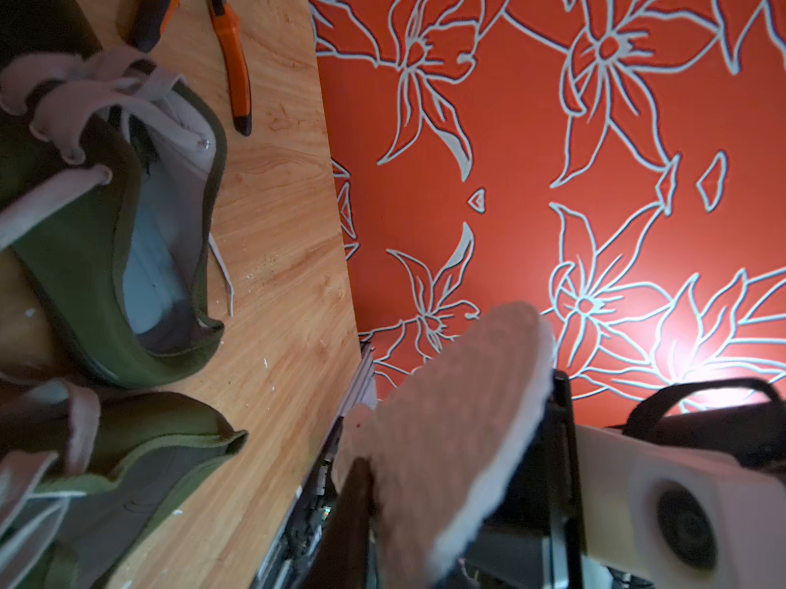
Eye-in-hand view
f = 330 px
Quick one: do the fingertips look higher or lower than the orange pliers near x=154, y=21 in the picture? lower
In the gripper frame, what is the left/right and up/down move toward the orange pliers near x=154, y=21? 16.5 cm left, then 14.0 cm up
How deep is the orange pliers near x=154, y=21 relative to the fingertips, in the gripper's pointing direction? 22.9 cm
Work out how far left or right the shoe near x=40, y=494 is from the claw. 11.2 cm left
